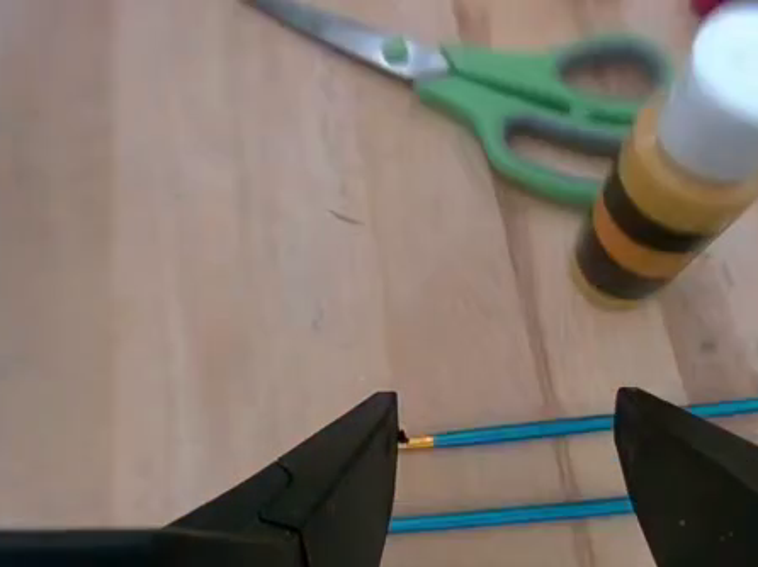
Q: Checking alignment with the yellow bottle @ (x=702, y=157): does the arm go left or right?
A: Right, as far as I can tell.
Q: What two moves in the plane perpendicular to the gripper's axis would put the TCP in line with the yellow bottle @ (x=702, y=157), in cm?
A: Move the gripper 4 centimeters right and 5 centimeters up.
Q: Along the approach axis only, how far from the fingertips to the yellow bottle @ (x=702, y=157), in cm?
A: It's 2 centimeters.
